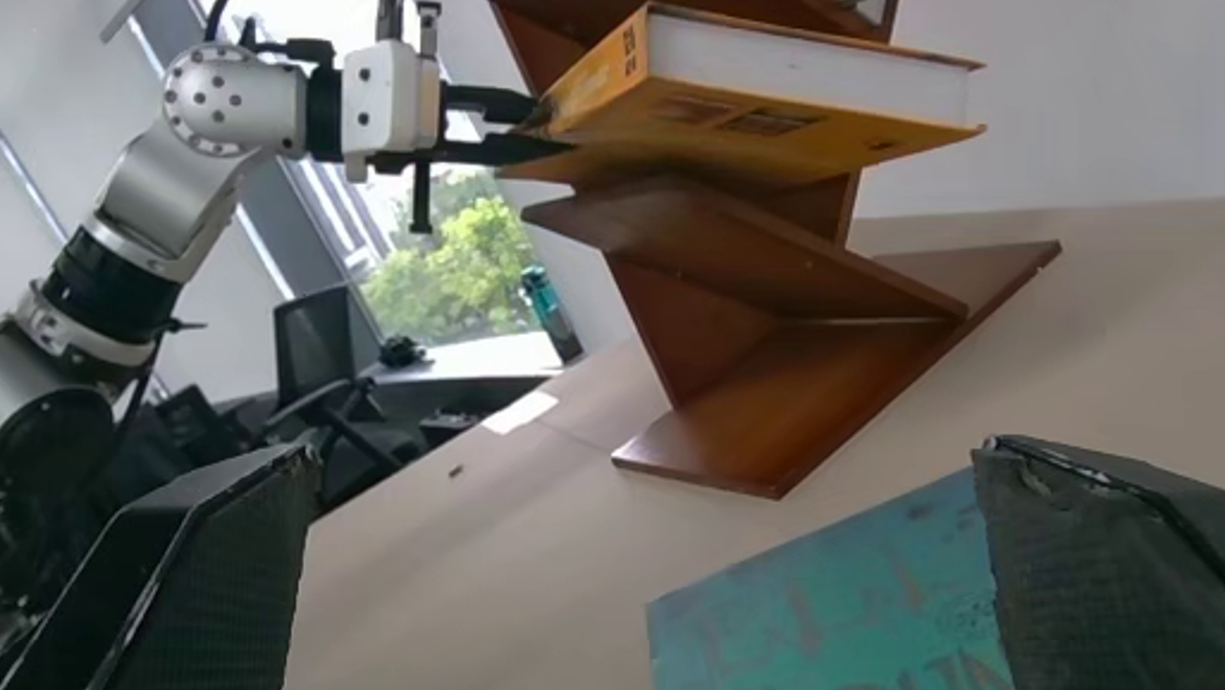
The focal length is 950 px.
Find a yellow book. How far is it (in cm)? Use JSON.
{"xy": [698, 91], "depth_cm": 37.6}
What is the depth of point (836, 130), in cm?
42.1
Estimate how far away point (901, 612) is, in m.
0.355
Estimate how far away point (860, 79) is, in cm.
39.5
